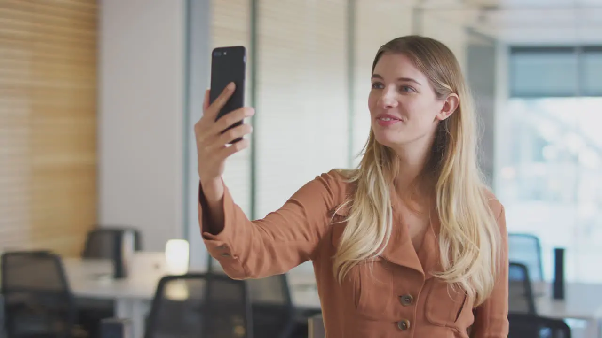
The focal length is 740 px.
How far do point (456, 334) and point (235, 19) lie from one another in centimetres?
523

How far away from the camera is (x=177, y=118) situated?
6324mm

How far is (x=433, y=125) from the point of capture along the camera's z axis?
1.83m

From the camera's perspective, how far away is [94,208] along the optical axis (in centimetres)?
662

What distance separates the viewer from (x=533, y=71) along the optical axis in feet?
20.0

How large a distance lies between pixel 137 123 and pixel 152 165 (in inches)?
15.6

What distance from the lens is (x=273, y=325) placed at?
4113 millimetres

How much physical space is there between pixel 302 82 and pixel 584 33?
94.1 inches

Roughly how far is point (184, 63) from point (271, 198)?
1.42 metres

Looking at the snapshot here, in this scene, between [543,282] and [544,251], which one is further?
[544,251]

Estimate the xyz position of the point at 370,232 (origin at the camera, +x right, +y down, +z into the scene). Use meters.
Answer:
(0.16, 0.14, 1.67)

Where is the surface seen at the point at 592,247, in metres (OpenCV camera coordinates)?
(2.39, 0.64, 6.10)

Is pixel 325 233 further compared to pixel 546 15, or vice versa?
pixel 546 15

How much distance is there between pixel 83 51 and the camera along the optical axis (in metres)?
6.41

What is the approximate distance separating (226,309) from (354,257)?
183 cm

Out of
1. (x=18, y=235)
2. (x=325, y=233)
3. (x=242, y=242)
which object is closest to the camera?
(x=242, y=242)

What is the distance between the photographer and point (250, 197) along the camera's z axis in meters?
6.58

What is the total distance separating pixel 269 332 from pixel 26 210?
8.25ft

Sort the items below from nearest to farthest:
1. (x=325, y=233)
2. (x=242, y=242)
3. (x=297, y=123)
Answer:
(x=242, y=242)
(x=325, y=233)
(x=297, y=123)

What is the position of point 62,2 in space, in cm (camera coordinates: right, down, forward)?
(-194, -136, 605)

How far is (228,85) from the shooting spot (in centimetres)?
134

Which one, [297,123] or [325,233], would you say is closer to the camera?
[325,233]

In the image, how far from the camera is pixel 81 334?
474 centimetres
